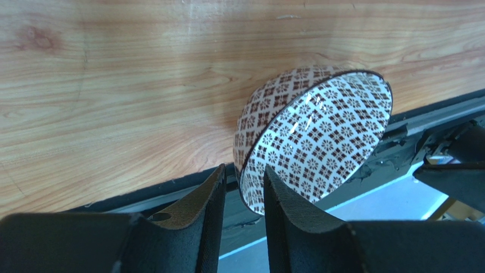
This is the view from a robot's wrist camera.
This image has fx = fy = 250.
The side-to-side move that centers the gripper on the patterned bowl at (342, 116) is 0.071 m to the right.
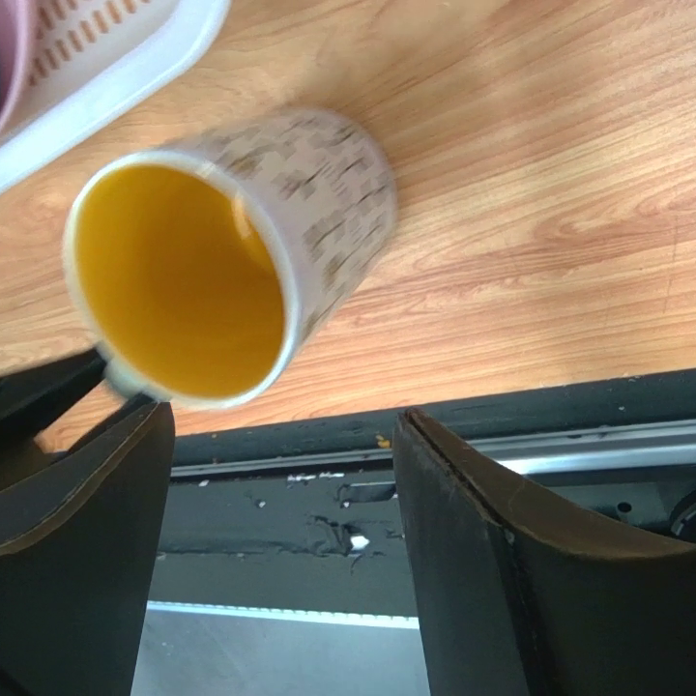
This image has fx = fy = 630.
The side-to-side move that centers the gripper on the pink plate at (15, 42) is 0.128 m to the left.
